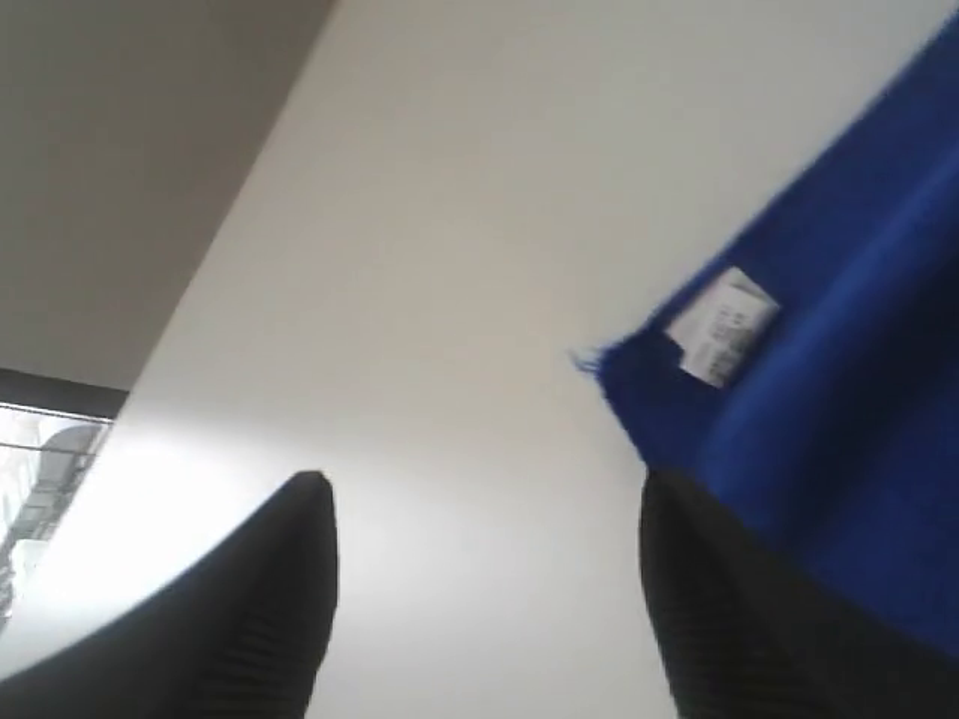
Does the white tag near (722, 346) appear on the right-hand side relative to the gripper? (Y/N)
Y
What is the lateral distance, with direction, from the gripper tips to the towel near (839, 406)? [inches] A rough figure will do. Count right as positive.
3
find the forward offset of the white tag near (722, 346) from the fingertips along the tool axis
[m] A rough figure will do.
0.08
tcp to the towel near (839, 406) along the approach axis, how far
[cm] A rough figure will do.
5
